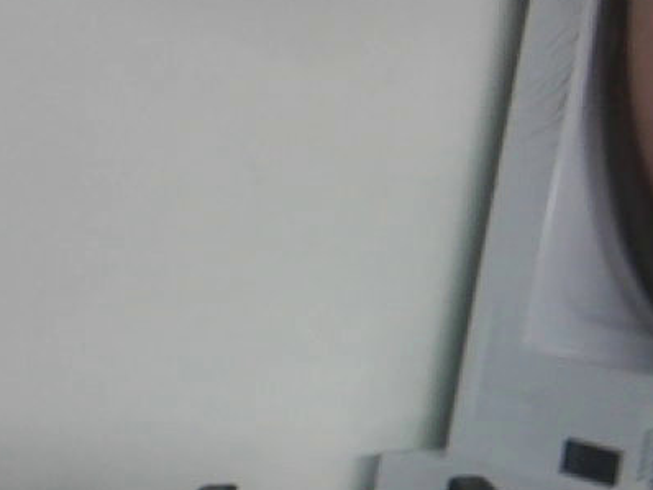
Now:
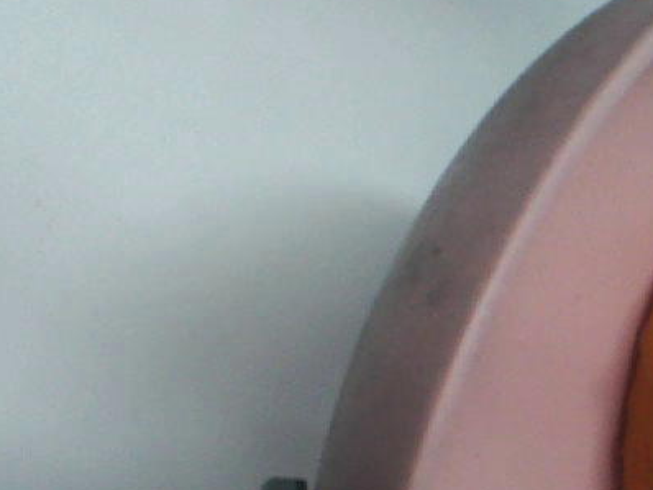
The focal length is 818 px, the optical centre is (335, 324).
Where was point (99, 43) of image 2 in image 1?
out of view
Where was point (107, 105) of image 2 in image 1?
out of view
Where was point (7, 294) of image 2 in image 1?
out of view
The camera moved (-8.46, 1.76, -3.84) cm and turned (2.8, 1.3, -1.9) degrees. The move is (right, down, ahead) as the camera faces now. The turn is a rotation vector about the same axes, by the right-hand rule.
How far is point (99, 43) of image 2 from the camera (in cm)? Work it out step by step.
Match in image 1: out of view, so can't triangulate
Depth ≈ 22.4 cm
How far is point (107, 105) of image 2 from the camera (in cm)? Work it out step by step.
Match in image 1: out of view, so can't triangulate
Depth ≈ 22.6 cm
